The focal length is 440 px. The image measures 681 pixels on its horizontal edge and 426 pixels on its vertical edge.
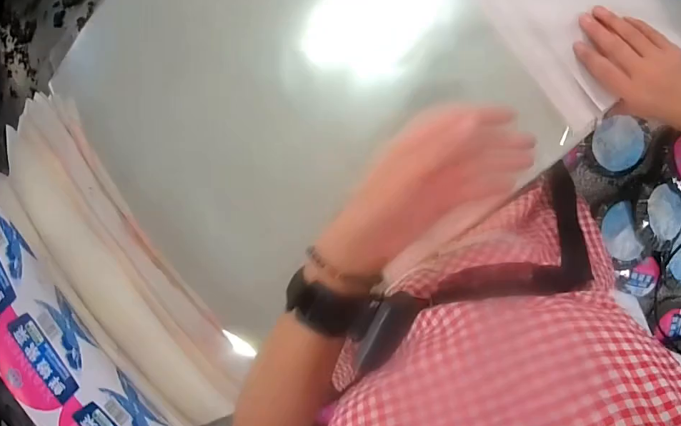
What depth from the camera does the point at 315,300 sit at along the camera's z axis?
315mm

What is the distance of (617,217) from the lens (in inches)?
35.51

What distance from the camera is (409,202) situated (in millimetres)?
296

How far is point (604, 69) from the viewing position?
32.6 centimetres

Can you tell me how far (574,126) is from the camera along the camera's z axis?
0.36 meters

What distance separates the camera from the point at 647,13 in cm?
32.9

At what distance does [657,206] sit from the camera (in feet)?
2.89

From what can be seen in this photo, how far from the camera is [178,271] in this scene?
1.523 ft

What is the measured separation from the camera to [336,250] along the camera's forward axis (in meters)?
0.31
